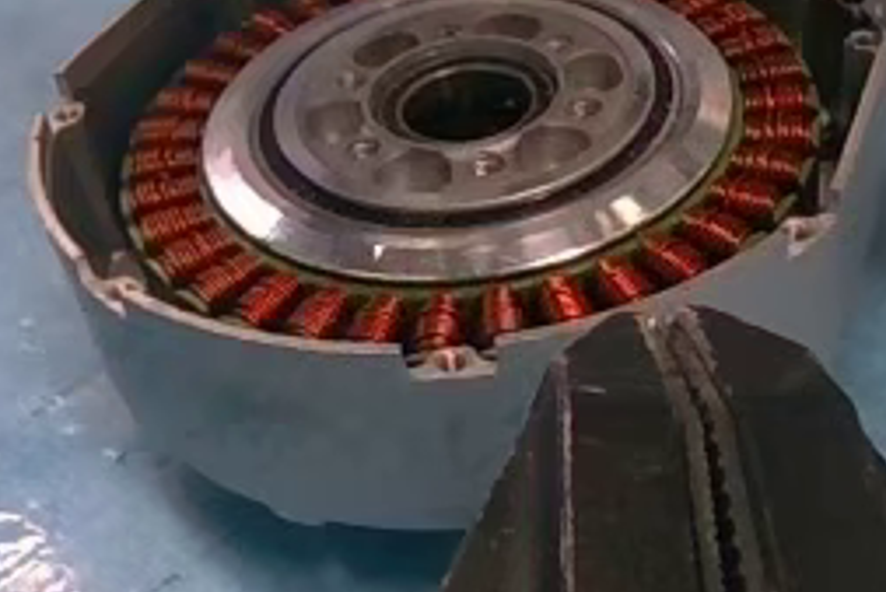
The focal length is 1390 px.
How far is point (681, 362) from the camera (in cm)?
8.7
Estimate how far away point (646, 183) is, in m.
0.144
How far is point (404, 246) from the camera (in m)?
0.141
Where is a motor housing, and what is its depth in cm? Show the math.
Position in the image: (450, 117)
Opposite edges: (103, 348), (835, 2)
Size in pixels = √((835 - 103)² + (348 - 2)²) = 810 px
Physical size ≈ 9.2 cm
Depth = focal length × physical size / size in pixels = 1390 × 9.2 / 810 = 15.8 cm
